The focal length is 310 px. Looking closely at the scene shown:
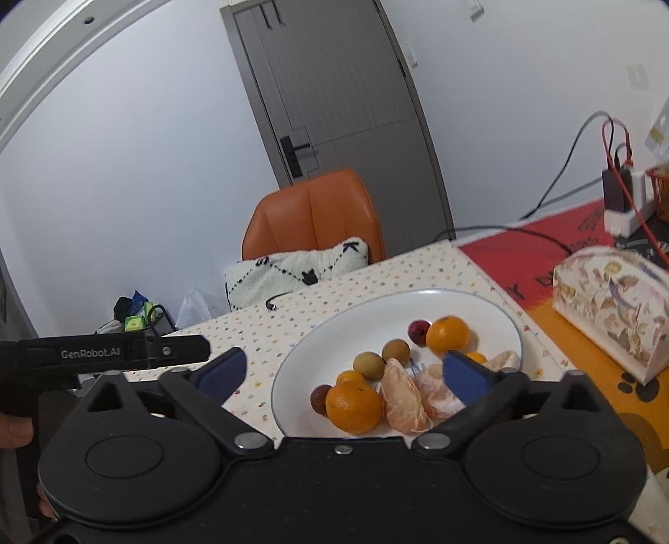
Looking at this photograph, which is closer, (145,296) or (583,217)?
(583,217)

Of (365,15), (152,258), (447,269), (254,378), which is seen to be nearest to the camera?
(254,378)

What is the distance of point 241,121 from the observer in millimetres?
1530

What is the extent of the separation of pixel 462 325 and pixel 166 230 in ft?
6.205

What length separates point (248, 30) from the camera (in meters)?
1.315

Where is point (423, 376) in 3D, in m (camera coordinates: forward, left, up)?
(0.231, -0.063, -0.079)

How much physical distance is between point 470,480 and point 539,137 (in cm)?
103.1

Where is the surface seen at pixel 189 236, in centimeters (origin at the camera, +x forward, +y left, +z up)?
(171.6, 93.1, 23.8)

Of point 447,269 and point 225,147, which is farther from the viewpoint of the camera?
point 225,147

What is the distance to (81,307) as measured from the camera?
1783mm

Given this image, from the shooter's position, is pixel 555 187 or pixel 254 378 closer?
pixel 254 378

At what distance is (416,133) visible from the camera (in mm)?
1625

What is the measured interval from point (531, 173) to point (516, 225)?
54.8 centimetres

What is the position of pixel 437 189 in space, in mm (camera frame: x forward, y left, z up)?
(1749, -554, 512)

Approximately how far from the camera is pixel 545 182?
2.685 feet

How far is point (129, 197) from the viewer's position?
5.196 feet

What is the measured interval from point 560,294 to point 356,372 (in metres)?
0.212

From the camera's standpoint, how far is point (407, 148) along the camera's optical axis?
5.426 feet

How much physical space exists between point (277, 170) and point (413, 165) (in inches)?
30.33

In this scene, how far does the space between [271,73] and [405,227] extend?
1195 mm

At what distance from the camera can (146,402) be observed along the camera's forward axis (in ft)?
0.237

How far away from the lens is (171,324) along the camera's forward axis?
186.9 cm

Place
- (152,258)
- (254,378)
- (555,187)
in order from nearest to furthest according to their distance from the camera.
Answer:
(254,378) < (555,187) < (152,258)
